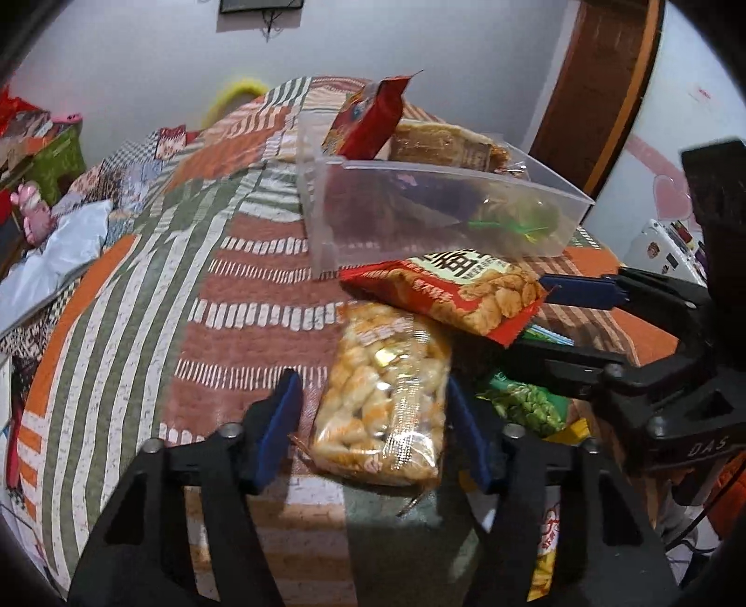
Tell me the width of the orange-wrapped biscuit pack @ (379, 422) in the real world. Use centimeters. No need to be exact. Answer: I'd say 4 centimeters.
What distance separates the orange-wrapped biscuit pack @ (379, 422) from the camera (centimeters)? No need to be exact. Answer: Looks like 9 centimeters.
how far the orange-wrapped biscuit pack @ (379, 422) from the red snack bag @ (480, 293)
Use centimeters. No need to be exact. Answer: I'd say 6 centimeters.
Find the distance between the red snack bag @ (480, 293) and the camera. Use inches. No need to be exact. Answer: The depth is 4 inches.
